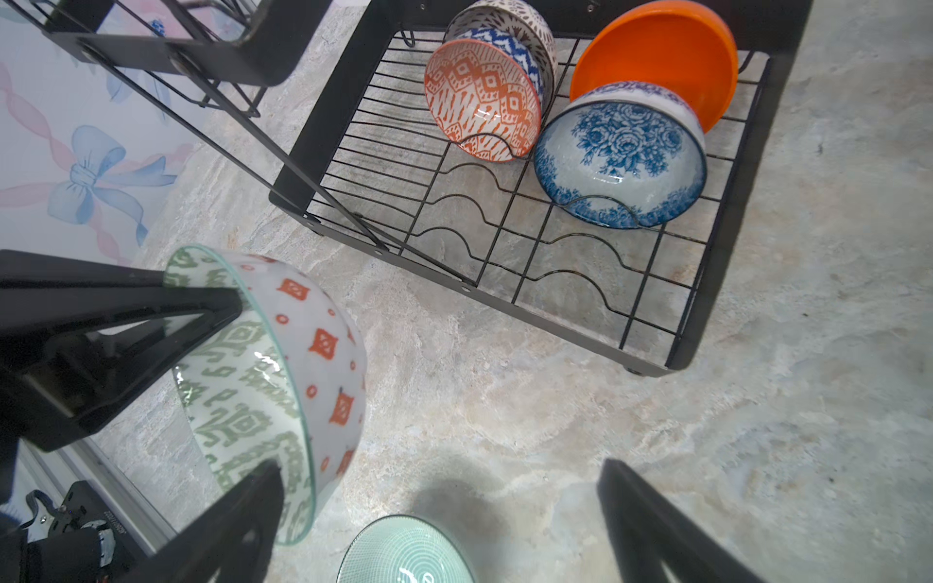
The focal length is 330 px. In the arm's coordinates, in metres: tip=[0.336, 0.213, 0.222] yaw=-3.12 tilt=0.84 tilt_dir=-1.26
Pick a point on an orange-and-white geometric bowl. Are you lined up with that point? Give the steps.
Orange-and-white geometric bowl: at (484, 106)
Where the gripper would land if it went straight down: (521, 435)
Error right in the image ~ -0.014 m
Error up in the image ~ 0.303 m
Image right, in the arm's axes = (cos(yaw), sin(yaw)) = (cos(-3.12), sin(-3.12)) = (-1.000, -0.022)
Image up, in the arm's axes = (-sin(yaw), cos(yaw)) = (0.022, -1.000)
Move = error right * image right + error up * image up = -0.014 * (-1.000, -0.022) + 0.303 * (0.022, -1.000) = (0.021, -0.303) m
Goal = tip + move = (0.336, 0.213) + (0.021, -0.303) = (0.357, -0.090) m
Distance to move = sqrt(0.021**2 + (-0.303)**2) = 0.304 m
Lined up (within 0.02 m)? 0.304 >= 0.02, so no
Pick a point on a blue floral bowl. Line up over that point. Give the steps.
Blue floral bowl: at (621, 162)
Where the gripper would land if it went straight down: (521, 435)
Error right in the image ~ 0.102 m
Error up in the image ~ 0.207 m
Image right, in the arm's axes = (cos(yaw), sin(yaw)) = (cos(-3.12), sin(-3.12)) = (-1.000, -0.022)
Image up, in the arm's axes = (-sin(yaw), cos(yaw)) = (0.022, -1.000)
Move = error right * image right + error up * image up = 0.102 * (-1.000, -0.022) + 0.207 * (0.022, -1.000) = (-0.097, -0.209) m
Goal = tip + move = (0.336, 0.213) + (-0.097, -0.209) = (0.239, 0.004) m
Distance to move = sqrt((-0.097)**2 + (-0.209)**2) = 0.230 m
Lined up before moving (within 0.02 m)? 0.230 >= 0.02, so no
